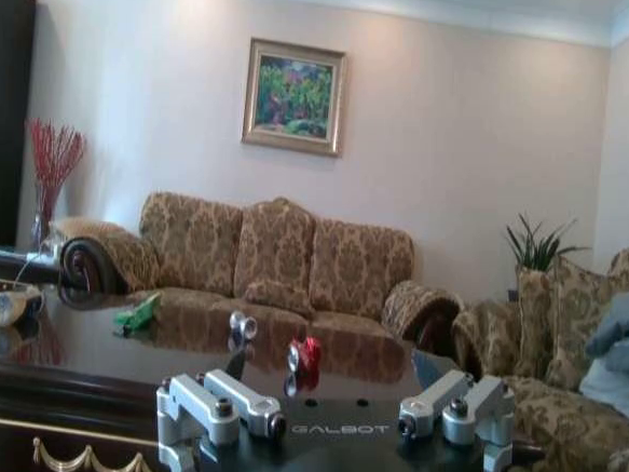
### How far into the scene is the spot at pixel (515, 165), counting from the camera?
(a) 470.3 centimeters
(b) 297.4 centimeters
b

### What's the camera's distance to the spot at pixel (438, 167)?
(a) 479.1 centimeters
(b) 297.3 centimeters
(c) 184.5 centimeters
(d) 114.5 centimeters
b

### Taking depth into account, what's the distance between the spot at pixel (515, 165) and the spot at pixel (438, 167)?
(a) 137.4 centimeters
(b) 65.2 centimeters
b

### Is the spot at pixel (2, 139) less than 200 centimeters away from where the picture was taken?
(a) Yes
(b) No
b

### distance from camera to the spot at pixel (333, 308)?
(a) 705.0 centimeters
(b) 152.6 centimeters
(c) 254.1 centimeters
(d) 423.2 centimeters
c

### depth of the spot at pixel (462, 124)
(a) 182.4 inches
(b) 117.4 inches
b

